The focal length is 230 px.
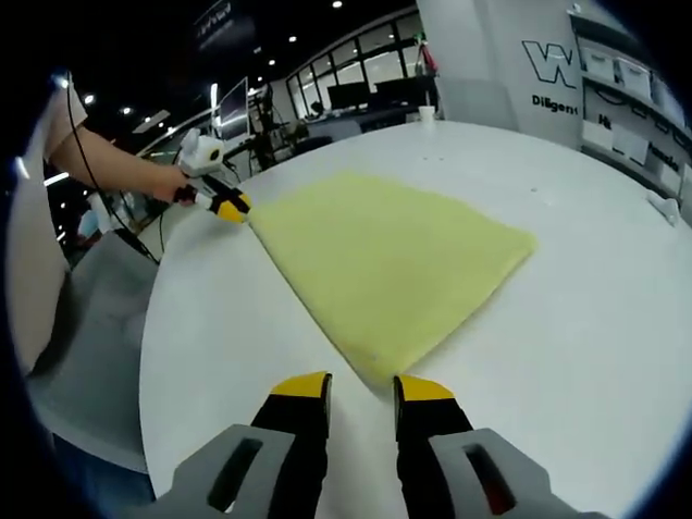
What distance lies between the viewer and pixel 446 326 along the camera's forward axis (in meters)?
0.137

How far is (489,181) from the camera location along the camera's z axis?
304 millimetres

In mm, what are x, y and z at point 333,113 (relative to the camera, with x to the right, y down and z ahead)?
(-171, -1760, 2385)

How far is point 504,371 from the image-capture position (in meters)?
0.107

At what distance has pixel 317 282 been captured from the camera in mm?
208

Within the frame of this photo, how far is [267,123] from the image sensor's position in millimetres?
2636

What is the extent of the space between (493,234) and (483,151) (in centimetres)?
36.6

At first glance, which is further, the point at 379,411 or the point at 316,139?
the point at 316,139

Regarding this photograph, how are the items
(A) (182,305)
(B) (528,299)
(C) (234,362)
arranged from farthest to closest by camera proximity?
(A) (182,305)
(C) (234,362)
(B) (528,299)

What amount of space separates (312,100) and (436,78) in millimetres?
5375

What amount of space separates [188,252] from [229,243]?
11.8 centimetres

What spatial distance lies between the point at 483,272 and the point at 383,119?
7.721 ft

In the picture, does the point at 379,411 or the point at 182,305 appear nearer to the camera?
the point at 379,411

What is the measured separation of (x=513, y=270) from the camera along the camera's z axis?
6.52 inches

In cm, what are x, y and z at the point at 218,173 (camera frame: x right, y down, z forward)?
(-24.3, -16.5, 36.9)

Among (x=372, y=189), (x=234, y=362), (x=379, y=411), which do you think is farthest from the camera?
(x=372, y=189)

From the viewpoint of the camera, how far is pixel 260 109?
8.457ft

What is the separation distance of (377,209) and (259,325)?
0.638 ft

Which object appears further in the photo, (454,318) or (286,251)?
(286,251)

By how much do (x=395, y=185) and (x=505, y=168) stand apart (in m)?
0.236

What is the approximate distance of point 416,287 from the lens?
17.0 cm

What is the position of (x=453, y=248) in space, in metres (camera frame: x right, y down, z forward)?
(0.098, -0.011, 0.196)

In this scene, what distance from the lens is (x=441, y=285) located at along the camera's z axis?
0.165 m
